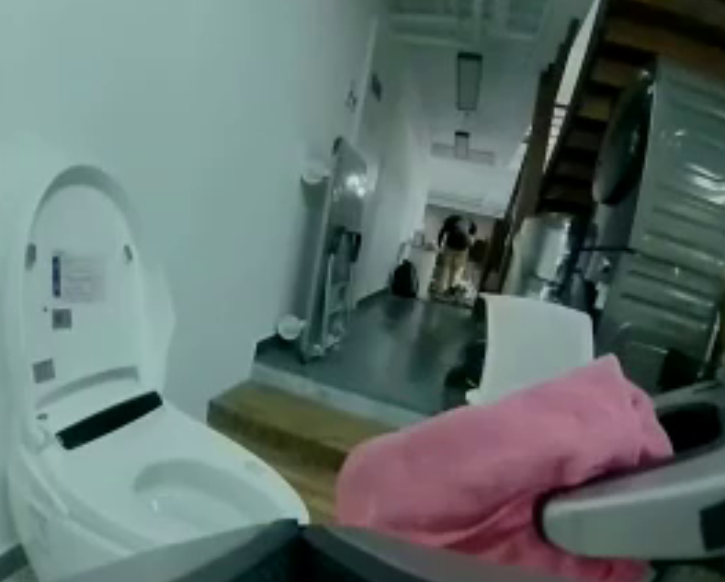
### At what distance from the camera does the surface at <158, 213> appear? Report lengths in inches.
43 inches

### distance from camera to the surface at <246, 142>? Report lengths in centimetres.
147 centimetres

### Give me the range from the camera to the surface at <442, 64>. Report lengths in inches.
142 inches

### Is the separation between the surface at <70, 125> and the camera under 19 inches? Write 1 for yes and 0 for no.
0

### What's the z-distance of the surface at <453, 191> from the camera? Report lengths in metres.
4.99 metres

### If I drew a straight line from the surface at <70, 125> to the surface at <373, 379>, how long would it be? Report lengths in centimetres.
173 centimetres

